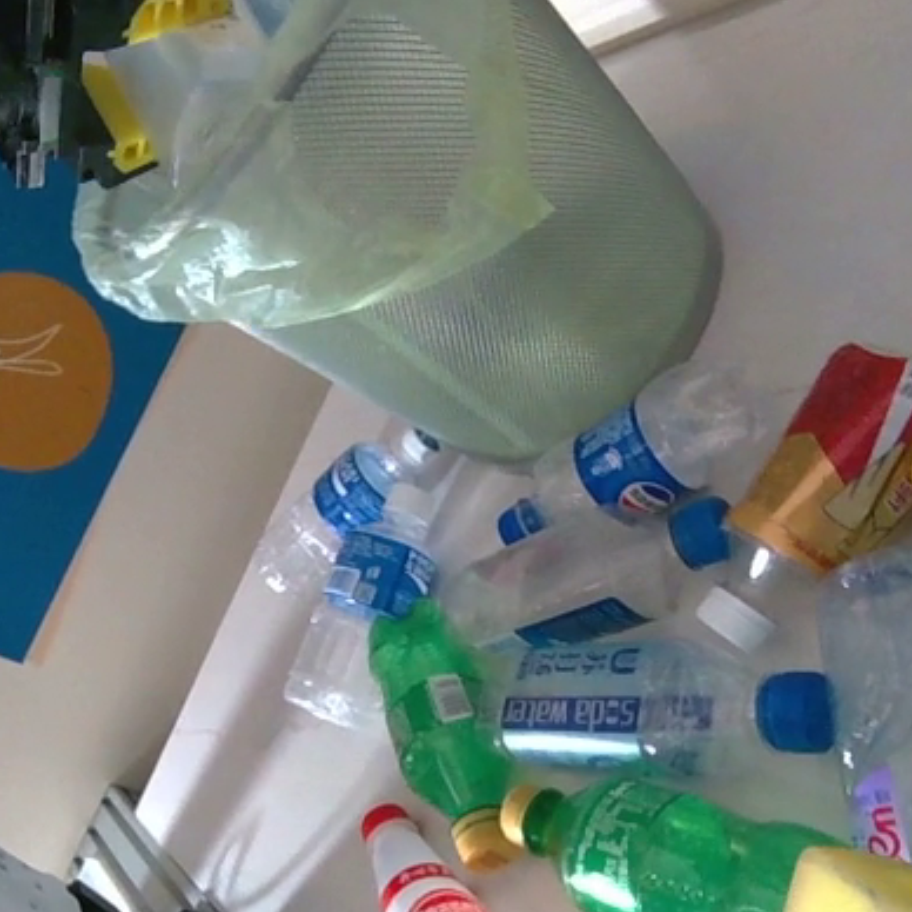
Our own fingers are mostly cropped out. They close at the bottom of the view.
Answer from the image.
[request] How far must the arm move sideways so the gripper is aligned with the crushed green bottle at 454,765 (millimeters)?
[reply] Roughly 44 mm right for the crushed green bottle at 454,765.
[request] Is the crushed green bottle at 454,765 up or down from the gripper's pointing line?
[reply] In gripper coordinates, pointing straight at the crushed green bottle at 454,765 requires the gripper to move down.
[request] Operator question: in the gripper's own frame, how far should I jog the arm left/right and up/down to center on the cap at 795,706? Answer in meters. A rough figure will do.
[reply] Aligning the claw with the cap at 795,706 in the gripper frame takes 0.16 m right and 0.14 m down.
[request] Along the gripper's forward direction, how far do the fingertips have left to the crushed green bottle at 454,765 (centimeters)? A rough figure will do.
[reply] I'd say 30 cm.
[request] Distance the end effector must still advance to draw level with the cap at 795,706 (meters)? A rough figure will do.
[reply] 0.22 m along the approach axis.
